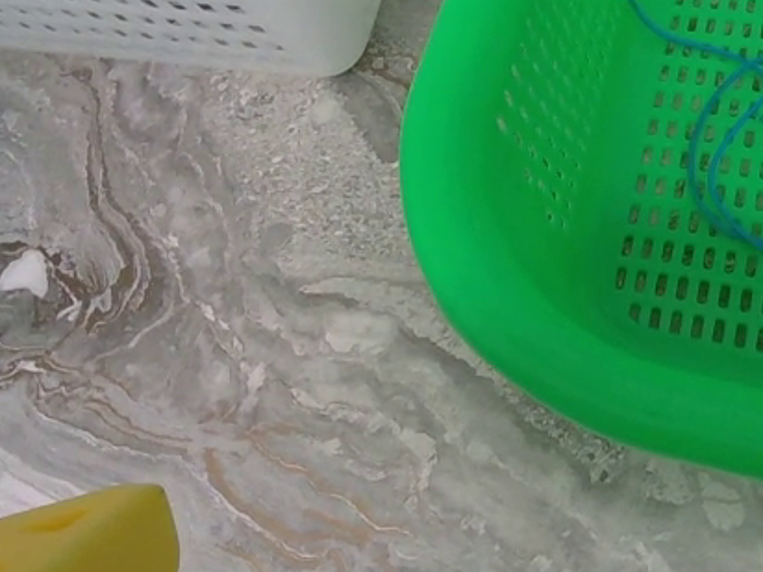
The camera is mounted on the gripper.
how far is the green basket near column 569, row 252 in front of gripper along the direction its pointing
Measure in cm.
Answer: ~14 cm
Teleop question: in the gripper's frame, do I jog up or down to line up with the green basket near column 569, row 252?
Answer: down
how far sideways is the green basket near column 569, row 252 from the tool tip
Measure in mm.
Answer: right: 24 mm
